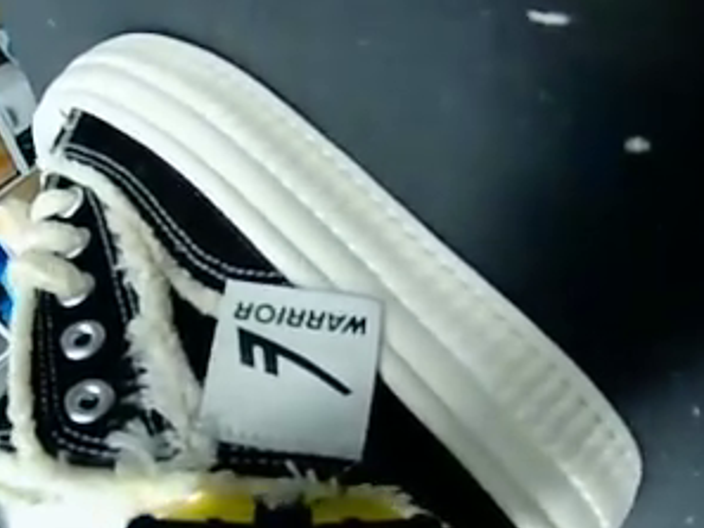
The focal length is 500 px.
If I drew a straight line from point [527, 415] to point [254, 162], how long would it be, in millimetres? Just the number.
88
In three-dimensional space, how far apart are point [610, 249] and point [572, 100], in millimetres? Just the number.
28
How far would I have to move to get from point [503, 353] to point [84, 10] in a straight line, in millimetres? Just the number.
223
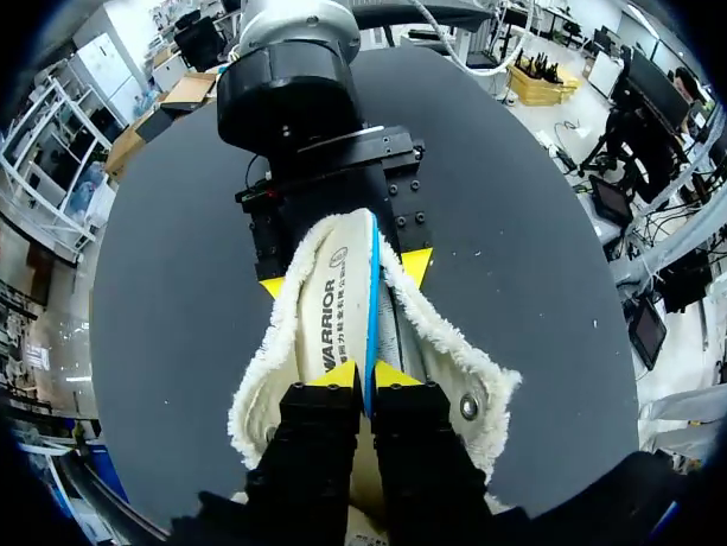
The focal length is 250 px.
If I drew a straight line from point [529, 347] to point [416, 58], how long would it be, in millimetres? Just the number.
444
In three-dimensional space, how far apart are point [337, 211] and point [533, 159], in millimetres? Just the number.
221
How far would I have to move to get from point [460, 157] to point [375, 268] in a straight line, in millimetres? Just the number.
173
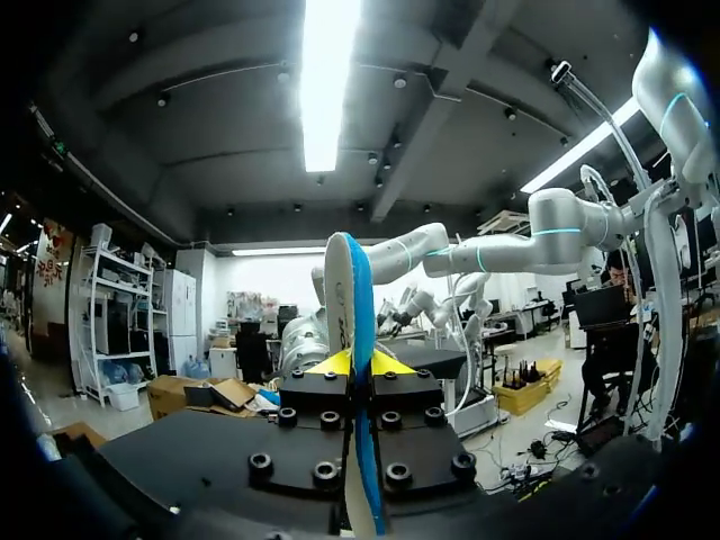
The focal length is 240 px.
If I drew a straight line from point [349, 181] to point [178, 318], how long would it be, in millimetres? Just the number.
3752
In three-dimensional space, how far apart are point [278, 104] and point [203, 302], in millimetres? Just the number.
3726
How far would I have to move to get from point [212, 325] to point [207, 181] in a straight line, in millimetres? Just the number.
2793
